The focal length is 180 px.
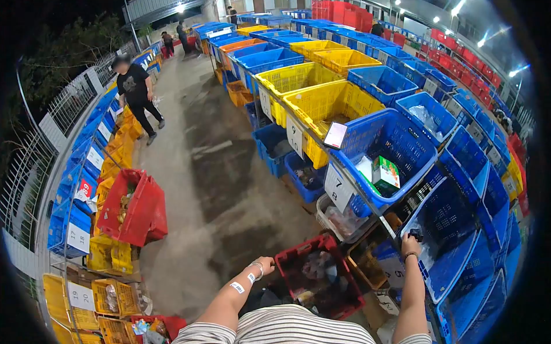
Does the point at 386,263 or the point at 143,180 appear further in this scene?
the point at 143,180

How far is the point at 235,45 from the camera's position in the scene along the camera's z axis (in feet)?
6.096

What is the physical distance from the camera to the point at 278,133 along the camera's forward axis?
1717 millimetres

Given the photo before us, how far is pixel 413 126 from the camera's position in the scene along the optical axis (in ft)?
2.665

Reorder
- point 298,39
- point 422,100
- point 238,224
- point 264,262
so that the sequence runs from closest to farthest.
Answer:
point 264,262 < point 422,100 < point 238,224 < point 298,39

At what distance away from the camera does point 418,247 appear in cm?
44.7

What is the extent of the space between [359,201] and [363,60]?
1390 millimetres

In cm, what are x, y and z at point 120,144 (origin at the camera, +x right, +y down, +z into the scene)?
(-223.5, -40.0, 184.1)

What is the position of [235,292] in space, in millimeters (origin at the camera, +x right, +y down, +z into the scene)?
(-97, 302, 363)

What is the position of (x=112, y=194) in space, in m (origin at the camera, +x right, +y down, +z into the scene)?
(-1.334, 0.190, 1.002)

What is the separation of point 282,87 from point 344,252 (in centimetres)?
133.6

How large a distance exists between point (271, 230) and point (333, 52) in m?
1.737

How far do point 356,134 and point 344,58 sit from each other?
1.120m

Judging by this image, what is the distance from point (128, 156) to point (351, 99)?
2.767 meters

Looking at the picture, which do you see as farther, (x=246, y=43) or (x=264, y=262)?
(x=246, y=43)

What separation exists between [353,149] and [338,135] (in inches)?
11.86

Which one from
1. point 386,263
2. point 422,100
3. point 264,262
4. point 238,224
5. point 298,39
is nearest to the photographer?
point 264,262

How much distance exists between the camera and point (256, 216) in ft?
5.021

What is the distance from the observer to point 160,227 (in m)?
1.318

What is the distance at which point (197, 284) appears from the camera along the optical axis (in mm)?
1168

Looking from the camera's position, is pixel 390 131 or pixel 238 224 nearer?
pixel 390 131

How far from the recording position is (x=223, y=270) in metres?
1.248

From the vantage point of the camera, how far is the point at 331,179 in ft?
2.757
